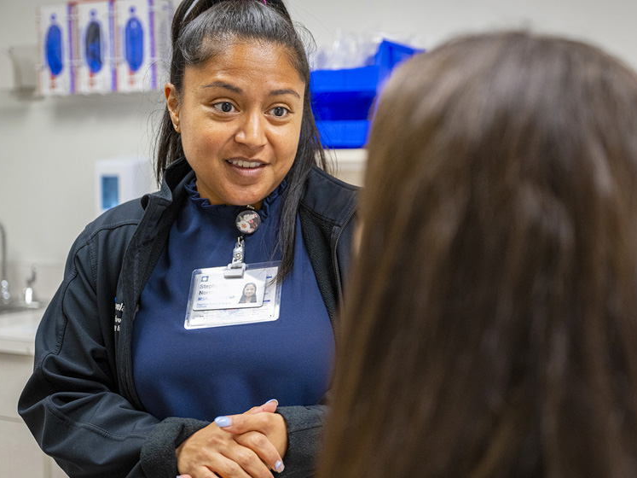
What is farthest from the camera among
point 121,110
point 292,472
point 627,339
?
point 121,110

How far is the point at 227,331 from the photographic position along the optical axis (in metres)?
1.27

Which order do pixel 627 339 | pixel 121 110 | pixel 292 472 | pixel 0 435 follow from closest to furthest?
pixel 627 339
pixel 292 472
pixel 0 435
pixel 121 110

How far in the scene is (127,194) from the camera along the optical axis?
9.68 feet

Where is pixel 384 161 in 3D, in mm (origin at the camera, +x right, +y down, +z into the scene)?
(53, -62, 549)

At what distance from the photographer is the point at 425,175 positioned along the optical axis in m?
0.52

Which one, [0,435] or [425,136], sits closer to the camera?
[425,136]

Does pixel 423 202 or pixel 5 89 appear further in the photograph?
pixel 5 89

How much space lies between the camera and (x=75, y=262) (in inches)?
53.2

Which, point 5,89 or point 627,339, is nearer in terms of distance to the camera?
point 627,339

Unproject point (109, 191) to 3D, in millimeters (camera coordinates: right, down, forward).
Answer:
(-907, -205, 2991)

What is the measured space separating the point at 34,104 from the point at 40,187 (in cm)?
40

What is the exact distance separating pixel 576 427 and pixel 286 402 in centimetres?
84

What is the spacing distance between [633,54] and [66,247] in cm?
256

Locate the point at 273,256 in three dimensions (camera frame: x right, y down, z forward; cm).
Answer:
(-9, 3, 134)

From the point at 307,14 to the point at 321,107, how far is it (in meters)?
0.85

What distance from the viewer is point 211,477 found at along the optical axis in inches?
46.1

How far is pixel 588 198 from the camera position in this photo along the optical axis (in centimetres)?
49

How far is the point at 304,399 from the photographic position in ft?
4.19

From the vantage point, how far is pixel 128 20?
2.93 metres

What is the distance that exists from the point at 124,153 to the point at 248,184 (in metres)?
2.00

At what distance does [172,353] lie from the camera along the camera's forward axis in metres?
1.26

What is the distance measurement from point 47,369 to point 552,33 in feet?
3.59
